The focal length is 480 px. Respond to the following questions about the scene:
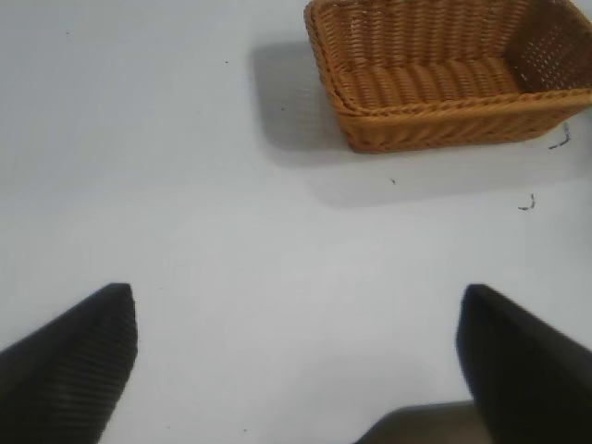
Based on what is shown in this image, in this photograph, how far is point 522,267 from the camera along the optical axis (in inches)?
14.77

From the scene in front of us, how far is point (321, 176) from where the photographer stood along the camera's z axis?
424 millimetres

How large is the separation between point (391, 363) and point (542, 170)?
23.5 cm

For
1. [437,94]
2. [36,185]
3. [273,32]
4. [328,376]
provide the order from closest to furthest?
[328,376]
[36,185]
[437,94]
[273,32]

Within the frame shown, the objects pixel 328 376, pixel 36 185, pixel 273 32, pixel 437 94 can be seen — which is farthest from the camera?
pixel 273 32

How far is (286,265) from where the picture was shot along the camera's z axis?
1.221 ft

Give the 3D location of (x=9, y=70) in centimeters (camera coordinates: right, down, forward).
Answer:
(-29.9, -14.3, 49.4)

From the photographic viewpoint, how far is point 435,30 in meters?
0.490

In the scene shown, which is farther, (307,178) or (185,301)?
(307,178)

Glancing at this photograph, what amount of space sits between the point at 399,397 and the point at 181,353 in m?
0.150

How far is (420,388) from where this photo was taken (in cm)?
32.0

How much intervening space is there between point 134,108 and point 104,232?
0.143 m

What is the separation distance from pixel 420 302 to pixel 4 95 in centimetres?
43.7

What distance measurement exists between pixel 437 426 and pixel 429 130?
22.7cm

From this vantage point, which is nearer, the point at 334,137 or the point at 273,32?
the point at 334,137

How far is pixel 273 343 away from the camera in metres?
0.336

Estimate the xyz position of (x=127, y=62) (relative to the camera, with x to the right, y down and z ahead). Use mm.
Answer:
(-184, -156, 508)

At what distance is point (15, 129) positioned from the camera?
0.448 m

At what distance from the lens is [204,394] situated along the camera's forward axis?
0.316 m

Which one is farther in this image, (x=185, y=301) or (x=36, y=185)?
(x=36, y=185)

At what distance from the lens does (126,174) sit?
42.3 cm

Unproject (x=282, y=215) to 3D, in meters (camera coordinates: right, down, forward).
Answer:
(-0.016, 0.004, 0.400)

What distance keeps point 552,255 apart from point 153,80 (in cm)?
40.6
